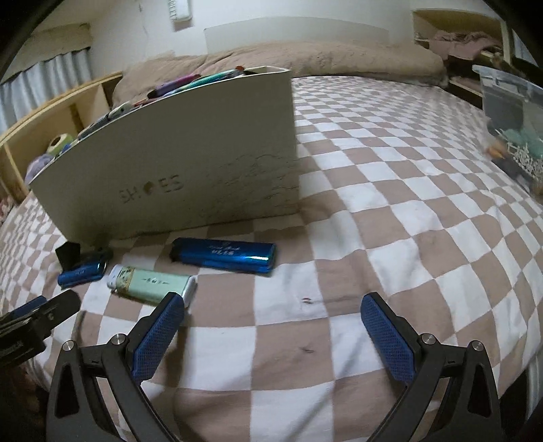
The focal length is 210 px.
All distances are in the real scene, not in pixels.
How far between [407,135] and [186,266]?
0.361 metres

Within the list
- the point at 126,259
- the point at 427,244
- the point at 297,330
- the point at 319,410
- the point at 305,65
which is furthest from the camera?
the point at 305,65

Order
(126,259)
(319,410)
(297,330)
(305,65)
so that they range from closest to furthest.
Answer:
(319,410) < (297,330) < (126,259) < (305,65)

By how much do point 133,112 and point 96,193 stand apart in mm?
89

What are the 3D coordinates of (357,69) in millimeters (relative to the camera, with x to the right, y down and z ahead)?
(397, -777, 706)

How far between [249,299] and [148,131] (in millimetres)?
127

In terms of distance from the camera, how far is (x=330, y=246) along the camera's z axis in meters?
0.136

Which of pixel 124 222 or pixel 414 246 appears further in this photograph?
pixel 124 222

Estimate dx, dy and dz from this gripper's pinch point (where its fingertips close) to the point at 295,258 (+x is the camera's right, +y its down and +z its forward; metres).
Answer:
(0.013, -0.020, 0.005)

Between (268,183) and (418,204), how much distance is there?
131 mm

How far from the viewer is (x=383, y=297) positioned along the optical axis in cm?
10.2

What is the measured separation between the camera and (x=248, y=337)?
100mm

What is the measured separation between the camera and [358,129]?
28.8 cm

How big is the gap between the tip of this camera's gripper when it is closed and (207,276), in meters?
0.046

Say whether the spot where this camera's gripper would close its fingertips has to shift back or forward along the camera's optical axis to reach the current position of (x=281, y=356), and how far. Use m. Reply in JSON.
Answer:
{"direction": "back", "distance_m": 0.039}

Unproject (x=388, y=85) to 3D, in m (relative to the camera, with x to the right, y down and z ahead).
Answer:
(0.494, -0.636, 0.632)

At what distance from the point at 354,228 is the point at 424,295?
0.224ft

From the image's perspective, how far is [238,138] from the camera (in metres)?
0.125

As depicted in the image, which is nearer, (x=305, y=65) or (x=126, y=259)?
(x=126, y=259)

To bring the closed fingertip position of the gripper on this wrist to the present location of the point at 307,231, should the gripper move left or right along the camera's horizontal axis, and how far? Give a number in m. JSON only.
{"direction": "right", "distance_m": 0.024}

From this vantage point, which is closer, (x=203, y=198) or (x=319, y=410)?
(x=319, y=410)

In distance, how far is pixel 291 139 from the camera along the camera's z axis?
130 millimetres

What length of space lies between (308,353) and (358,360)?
1.01 inches

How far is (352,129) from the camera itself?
11.31 inches

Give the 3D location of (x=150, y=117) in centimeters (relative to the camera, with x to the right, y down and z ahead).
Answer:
(-7.9, -7.5, 10.3)

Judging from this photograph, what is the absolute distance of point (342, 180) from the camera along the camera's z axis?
191mm

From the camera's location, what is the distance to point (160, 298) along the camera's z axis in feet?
0.375
